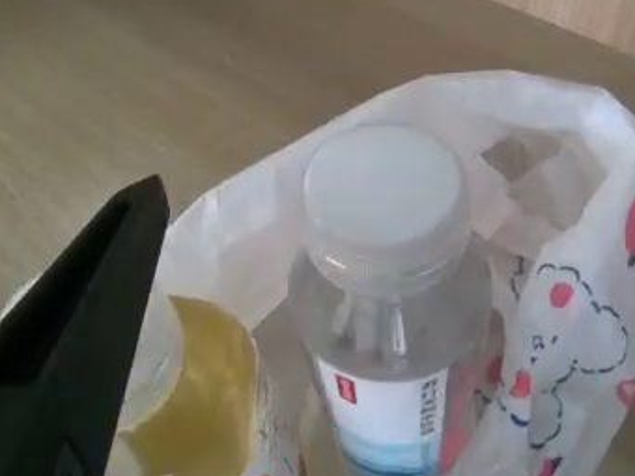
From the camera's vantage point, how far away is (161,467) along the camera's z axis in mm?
152

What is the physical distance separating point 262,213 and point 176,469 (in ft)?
0.349

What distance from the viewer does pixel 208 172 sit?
0.414 metres

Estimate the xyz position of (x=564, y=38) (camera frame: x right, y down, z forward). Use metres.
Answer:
(0.196, -0.159, 0.465)

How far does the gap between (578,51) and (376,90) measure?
0.161m

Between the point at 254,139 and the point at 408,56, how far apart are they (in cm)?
14.4

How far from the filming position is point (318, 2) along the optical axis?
1.750 feet

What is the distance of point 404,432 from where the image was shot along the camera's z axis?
0.199 metres

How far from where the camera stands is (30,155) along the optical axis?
17.49 inches

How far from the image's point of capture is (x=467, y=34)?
1.584ft

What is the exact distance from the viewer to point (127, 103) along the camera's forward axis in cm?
47.0

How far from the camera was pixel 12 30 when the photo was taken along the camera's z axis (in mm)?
547

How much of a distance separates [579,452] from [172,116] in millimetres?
358

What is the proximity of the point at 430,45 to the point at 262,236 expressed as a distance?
0.309m

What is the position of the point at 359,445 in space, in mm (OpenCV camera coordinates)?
(15, 75, 220)

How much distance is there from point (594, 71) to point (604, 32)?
3.7 centimetres

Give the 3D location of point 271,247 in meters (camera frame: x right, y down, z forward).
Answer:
(-0.018, 0.003, 0.241)

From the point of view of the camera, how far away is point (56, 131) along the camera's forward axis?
1.503ft
